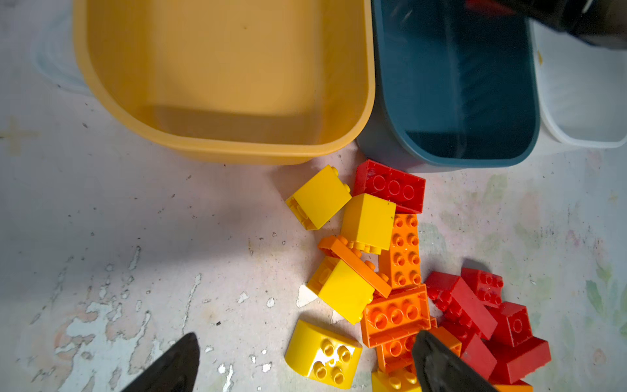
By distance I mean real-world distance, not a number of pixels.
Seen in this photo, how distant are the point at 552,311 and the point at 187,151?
1.507ft

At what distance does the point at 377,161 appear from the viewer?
202 mm

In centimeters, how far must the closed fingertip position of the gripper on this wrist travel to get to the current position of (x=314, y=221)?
8.8

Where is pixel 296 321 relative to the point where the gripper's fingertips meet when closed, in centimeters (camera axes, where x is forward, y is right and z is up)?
(9.8, -0.7, -3.8)

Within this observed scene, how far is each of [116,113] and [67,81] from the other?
0.102 m

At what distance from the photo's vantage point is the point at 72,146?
0.511 feet

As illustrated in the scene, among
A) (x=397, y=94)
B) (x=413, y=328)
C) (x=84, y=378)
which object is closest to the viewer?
(x=84, y=378)

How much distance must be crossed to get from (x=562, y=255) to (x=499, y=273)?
12.9 centimetres

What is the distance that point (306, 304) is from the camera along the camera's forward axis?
0.195 m

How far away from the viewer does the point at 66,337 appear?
14.6cm

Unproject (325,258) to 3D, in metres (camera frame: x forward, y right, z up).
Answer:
(0.197, 0.018, -0.039)

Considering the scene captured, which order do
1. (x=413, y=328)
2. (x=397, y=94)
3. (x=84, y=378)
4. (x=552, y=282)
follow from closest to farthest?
(x=84, y=378)
(x=413, y=328)
(x=397, y=94)
(x=552, y=282)

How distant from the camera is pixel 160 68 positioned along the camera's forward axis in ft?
0.561

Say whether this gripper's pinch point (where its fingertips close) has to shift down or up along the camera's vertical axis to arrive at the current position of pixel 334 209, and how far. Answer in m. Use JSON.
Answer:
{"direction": "up", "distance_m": 0.053}

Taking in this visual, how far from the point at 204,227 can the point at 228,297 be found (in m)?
0.056

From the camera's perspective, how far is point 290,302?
7.52 inches

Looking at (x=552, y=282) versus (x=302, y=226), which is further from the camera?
(x=552, y=282)

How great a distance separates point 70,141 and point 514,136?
36.8cm

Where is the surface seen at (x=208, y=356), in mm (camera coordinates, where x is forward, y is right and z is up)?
(170, -75, -103)

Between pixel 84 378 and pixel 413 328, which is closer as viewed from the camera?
pixel 84 378

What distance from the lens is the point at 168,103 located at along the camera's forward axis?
17.1 cm

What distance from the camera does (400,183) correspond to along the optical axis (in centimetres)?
21.2

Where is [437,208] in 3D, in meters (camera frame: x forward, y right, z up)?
(0.247, 0.148, 0.004)

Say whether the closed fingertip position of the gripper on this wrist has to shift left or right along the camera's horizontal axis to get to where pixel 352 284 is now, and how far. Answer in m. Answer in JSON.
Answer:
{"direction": "right", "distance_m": 0.038}

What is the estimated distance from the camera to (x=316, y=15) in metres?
0.212

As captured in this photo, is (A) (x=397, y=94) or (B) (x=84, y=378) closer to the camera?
(B) (x=84, y=378)

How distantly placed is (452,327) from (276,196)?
215 mm
